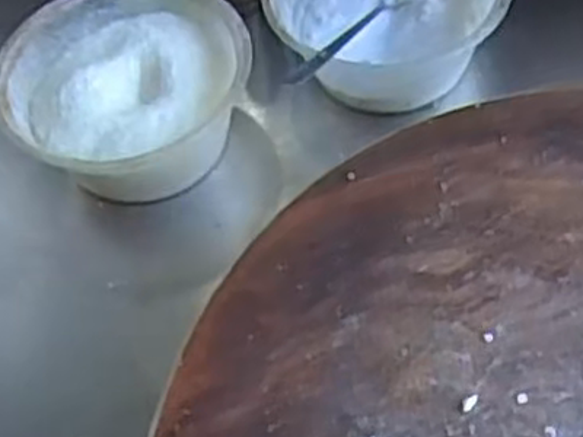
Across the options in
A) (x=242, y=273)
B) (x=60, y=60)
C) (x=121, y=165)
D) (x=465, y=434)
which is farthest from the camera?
(x=60, y=60)

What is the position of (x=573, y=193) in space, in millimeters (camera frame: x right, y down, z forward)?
(156, -14, 540)

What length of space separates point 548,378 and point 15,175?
0.407 meters

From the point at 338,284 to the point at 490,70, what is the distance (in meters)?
0.272

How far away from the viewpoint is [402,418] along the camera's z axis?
0.481 m

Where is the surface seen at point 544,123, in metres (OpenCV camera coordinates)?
(0.148, -0.056, 0.571)

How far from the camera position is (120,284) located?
64.7 centimetres

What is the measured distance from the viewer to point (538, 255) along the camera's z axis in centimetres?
52.4

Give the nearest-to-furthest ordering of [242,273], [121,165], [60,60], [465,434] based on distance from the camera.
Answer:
[465,434] → [242,273] → [121,165] → [60,60]

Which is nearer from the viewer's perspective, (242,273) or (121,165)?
(242,273)

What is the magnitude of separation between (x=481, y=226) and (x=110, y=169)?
23.2cm

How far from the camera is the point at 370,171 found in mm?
565

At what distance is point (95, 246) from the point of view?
66.8cm

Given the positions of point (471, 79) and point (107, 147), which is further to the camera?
point (471, 79)

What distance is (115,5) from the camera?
2.283ft

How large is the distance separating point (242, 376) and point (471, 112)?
21.1 centimetres

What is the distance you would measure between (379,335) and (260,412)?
0.072 m

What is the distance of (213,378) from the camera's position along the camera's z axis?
0.501 m

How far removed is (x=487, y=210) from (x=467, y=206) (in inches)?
0.45

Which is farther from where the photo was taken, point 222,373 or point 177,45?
point 177,45

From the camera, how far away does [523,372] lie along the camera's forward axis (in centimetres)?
48.8

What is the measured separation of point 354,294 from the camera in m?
0.520

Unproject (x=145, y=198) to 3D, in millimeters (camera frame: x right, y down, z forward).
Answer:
(-100, -13, 681)
